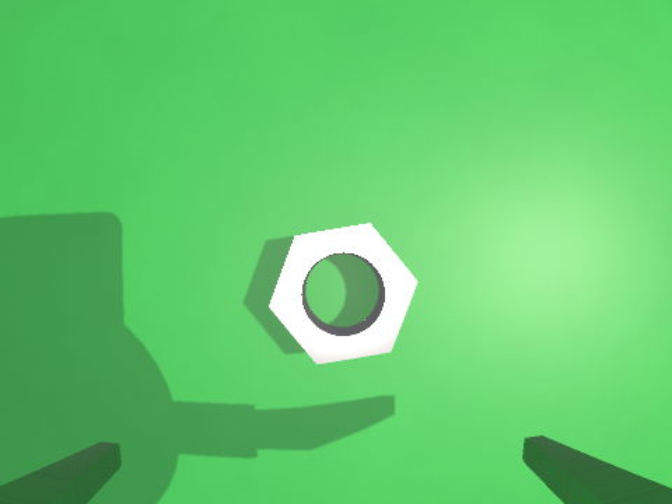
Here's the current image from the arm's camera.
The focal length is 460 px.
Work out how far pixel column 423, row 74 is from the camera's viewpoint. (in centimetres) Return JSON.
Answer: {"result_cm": 15.7}
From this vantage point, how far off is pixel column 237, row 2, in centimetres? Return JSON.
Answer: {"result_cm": 15.8}
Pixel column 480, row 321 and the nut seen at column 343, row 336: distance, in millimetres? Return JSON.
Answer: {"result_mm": 52}
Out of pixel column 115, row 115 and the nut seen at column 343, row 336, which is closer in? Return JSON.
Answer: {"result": "nut seen at column 343, row 336"}
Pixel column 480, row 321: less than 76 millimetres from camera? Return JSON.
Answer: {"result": false}
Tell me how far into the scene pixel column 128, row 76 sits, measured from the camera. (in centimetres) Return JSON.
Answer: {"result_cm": 15.7}
